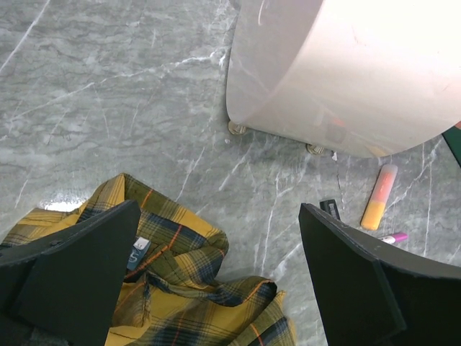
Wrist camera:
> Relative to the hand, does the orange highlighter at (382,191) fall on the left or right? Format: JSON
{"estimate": "right"}
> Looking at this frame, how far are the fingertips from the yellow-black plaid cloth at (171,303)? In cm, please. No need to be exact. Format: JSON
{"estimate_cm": 16}
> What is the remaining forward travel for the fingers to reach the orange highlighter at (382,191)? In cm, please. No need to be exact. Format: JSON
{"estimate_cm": 18}
